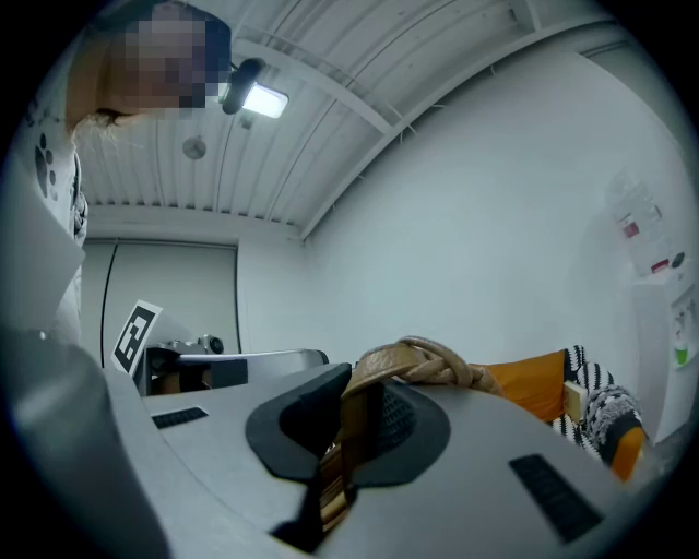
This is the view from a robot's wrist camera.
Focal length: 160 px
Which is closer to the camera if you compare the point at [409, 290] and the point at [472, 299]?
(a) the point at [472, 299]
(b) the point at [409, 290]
a

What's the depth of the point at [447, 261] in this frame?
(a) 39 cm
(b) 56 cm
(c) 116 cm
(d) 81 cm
c

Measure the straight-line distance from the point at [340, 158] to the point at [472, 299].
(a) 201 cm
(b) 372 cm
a

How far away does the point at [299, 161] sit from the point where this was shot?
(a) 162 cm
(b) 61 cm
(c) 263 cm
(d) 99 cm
a

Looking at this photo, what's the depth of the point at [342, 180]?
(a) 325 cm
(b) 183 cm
b

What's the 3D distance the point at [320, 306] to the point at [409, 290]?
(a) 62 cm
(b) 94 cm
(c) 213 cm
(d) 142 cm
d

